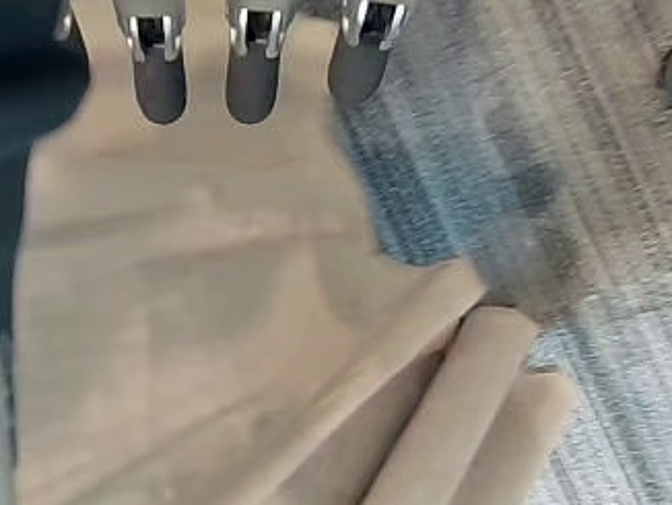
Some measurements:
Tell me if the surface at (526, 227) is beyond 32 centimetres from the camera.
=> yes
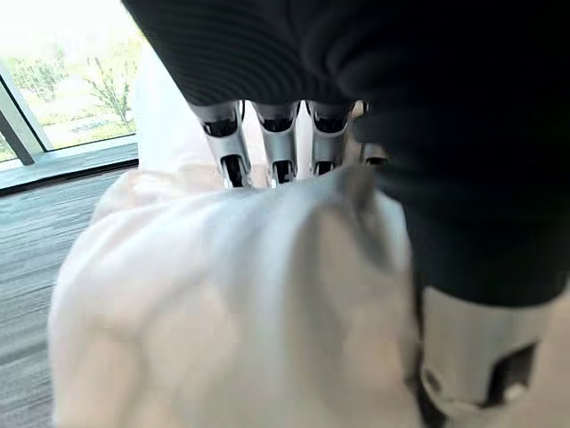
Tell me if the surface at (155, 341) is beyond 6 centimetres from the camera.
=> yes
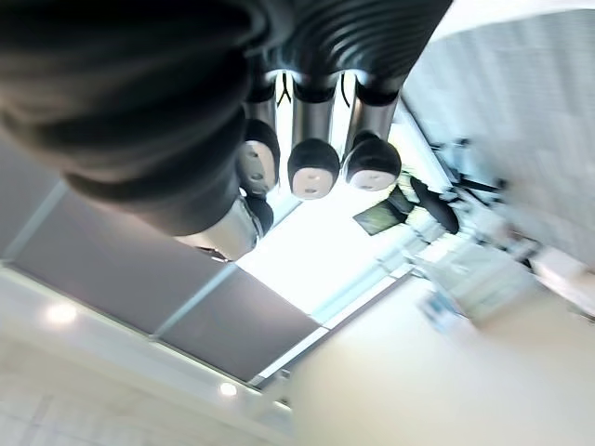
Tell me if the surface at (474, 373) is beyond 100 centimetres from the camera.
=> yes
